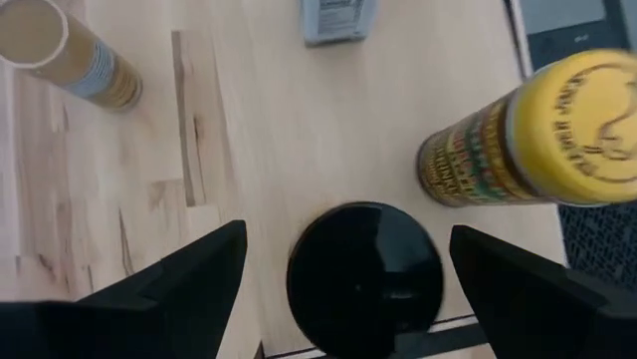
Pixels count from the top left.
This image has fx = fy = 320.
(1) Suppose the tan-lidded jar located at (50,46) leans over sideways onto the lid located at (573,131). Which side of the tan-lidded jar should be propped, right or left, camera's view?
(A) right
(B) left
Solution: A
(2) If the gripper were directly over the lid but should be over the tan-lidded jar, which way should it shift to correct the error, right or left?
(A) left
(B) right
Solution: A
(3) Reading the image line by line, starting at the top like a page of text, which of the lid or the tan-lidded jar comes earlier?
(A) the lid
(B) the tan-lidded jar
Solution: B
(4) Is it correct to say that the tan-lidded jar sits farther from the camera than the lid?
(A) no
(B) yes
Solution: B
